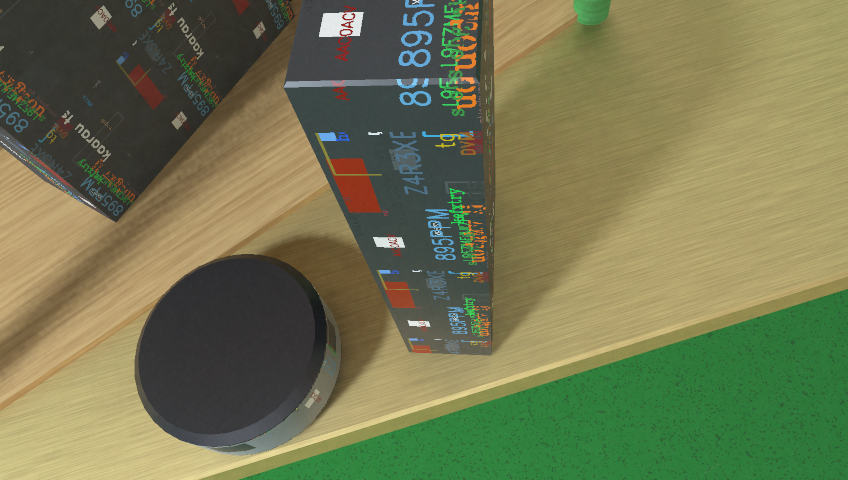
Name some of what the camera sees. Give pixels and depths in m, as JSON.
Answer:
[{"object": "box", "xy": [408, 152], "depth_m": 0.135}]

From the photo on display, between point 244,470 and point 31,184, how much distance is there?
0.684 feet

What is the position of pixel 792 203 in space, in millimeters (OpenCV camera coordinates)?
(179, -18, 293)

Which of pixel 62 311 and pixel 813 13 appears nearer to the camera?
pixel 62 311

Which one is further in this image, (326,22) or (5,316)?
(5,316)

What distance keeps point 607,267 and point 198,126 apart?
0.239m

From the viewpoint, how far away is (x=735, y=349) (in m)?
1.093

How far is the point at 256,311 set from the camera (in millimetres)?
261

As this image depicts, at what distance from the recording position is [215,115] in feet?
1.158

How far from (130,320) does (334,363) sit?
114 millimetres

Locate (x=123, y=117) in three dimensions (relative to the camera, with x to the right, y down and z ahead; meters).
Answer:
(-0.150, -0.061, 0.301)

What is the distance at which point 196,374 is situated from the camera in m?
0.251

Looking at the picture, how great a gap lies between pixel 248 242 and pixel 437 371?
0.122 metres

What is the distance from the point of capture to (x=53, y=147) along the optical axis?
10.83 inches

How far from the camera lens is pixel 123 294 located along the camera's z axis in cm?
30.6

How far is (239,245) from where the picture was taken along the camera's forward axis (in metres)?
0.314

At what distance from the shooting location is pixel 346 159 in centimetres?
13.9

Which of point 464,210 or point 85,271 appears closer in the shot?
point 464,210
